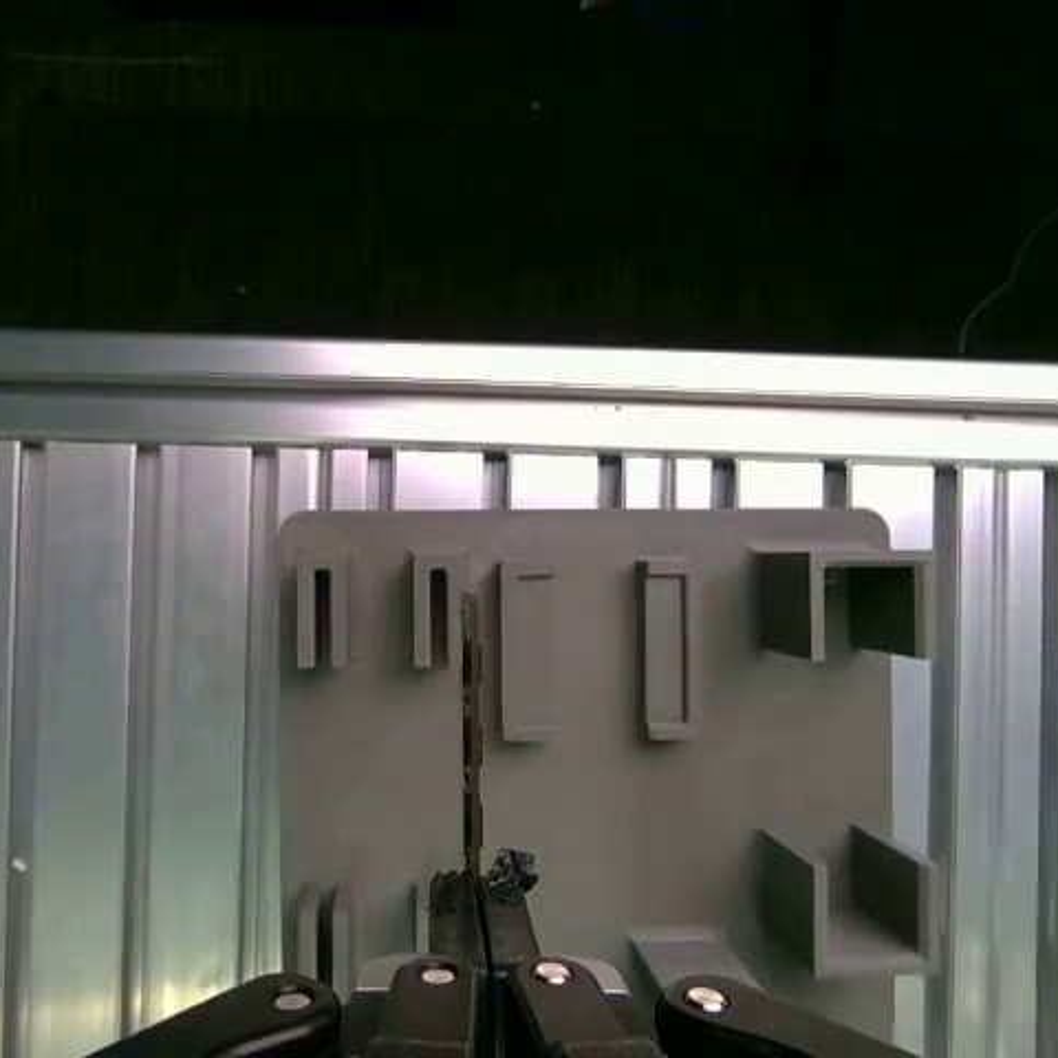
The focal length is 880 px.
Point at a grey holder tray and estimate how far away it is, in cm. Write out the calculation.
Pixel: (688, 688)
Endpoints: (281, 772), (889, 772)
Apparent size = 889 - 281 = 608 px
Physical size ~ 20.6 cm
Distance from the camera = focal length * physical size / apparent size = 880 * 20.6 / 608 = 29.8 cm
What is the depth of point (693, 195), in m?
1.10
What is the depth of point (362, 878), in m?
0.29
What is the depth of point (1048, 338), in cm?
112.2
